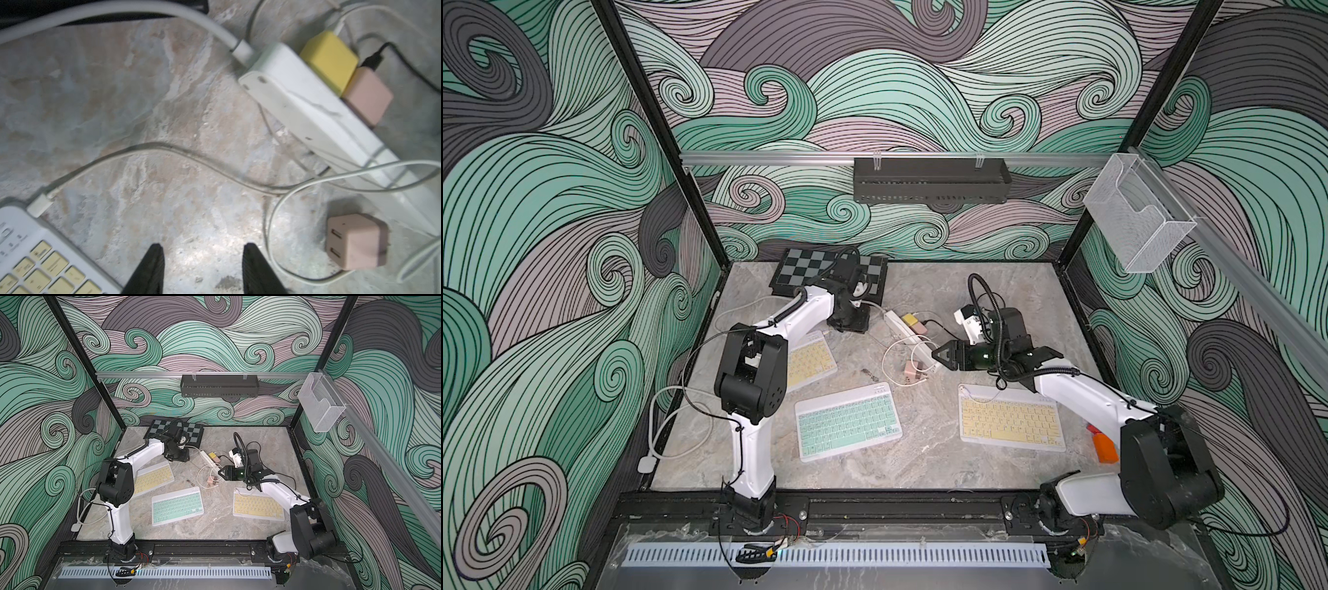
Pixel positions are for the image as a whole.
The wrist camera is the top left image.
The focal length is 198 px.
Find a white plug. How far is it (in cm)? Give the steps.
Location: (38, 205)
Endpoints: (30, 214), (48, 197)
Size in the image = sqrt((48 - 30)^2 + (214 - 197)^2) = 25 px
Physical size ≈ 1.8 cm
Distance = focal length * physical size / size in the image = 198 * 1.8 / 25 = 14.3 cm
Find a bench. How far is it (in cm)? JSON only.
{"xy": [106, 99], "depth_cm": 15.9}
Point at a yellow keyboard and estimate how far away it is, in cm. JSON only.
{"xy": [18, 269], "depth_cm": 15.5}
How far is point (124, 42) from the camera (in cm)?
15.8
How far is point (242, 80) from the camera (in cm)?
16.1
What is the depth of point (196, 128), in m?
0.174
